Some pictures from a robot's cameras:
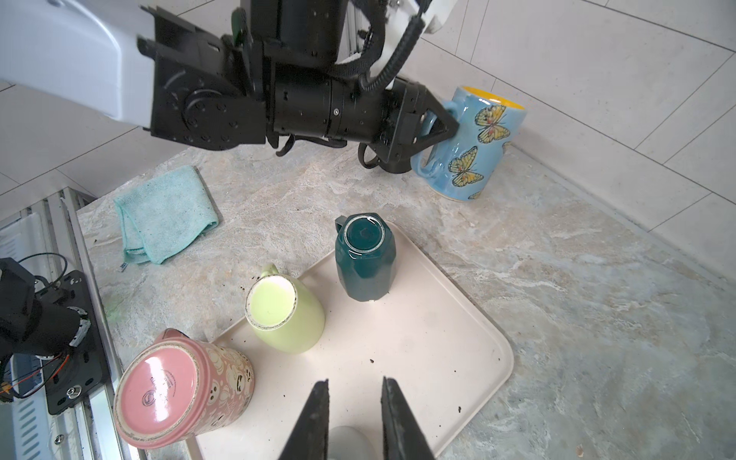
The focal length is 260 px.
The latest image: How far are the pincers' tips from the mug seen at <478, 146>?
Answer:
around 11.6 inches
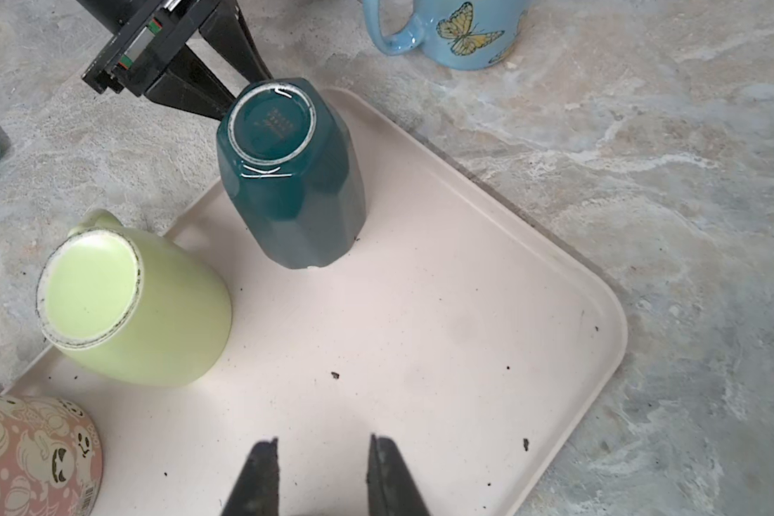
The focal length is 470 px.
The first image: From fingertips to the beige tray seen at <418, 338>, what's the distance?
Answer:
around 10.8 inches
